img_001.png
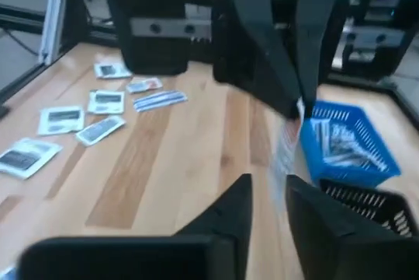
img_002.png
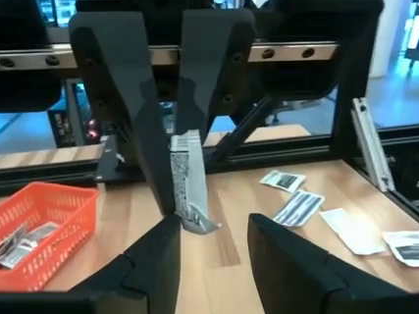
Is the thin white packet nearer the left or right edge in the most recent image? right
